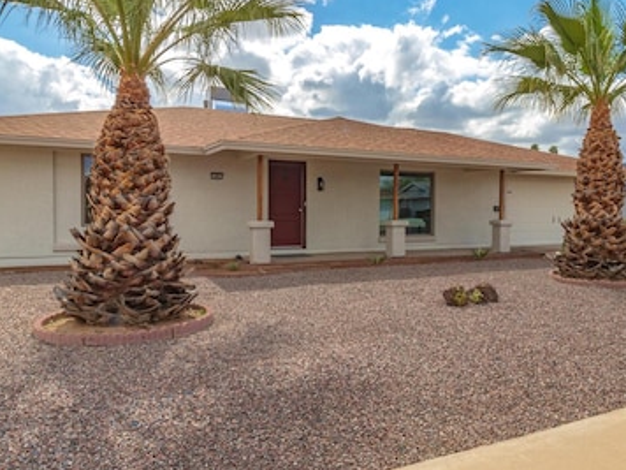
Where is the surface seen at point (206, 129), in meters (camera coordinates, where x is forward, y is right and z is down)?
(14.31, -2.72, -2.77)

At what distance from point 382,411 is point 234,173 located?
10.3m

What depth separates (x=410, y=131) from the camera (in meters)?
16.1

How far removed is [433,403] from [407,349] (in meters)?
1.45

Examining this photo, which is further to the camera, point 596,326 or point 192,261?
point 192,261

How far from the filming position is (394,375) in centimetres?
457

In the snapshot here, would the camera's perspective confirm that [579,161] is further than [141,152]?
Yes

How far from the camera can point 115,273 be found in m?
6.21

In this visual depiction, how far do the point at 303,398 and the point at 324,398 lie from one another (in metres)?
0.16

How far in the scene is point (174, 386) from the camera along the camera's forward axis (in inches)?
177

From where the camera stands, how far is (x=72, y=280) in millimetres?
6409

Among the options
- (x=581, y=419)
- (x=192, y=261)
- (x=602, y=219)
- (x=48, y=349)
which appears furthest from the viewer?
(x=192, y=261)

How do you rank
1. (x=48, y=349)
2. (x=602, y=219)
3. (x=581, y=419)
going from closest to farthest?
(x=581, y=419) < (x=48, y=349) < (x=602, y=219)

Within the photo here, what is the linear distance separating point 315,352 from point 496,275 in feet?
21.2

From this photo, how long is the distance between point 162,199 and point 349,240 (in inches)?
326

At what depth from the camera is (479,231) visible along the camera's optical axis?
52.3 ft

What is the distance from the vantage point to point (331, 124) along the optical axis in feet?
47.9

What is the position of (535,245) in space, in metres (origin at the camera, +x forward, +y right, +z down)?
(17.46, 7.69, 0.37)

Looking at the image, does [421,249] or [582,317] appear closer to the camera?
[582,317]

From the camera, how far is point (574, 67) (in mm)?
9609

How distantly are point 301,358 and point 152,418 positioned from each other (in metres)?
1.66

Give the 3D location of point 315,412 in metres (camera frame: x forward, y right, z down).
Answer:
(3.82, 0.03, 1.27)

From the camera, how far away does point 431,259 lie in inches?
522
